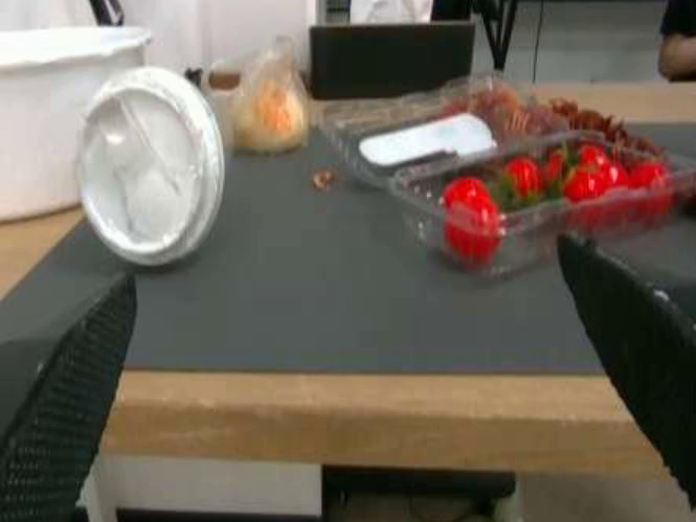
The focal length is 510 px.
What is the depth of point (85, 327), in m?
0.09
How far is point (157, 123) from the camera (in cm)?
29.2
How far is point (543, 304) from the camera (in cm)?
26.9
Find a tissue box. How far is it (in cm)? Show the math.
Position in the image: (376, 61)
Edge pixels: (311, 62), (471, 58)
Apparent size = √((471 − 311)² + (62 − 58)²) = 160 px
Real size ≈ 22.5 cm
Distance from the camera = focal length × real size / apparent size = 510 × 22.5 / 160 = 71.7 cm
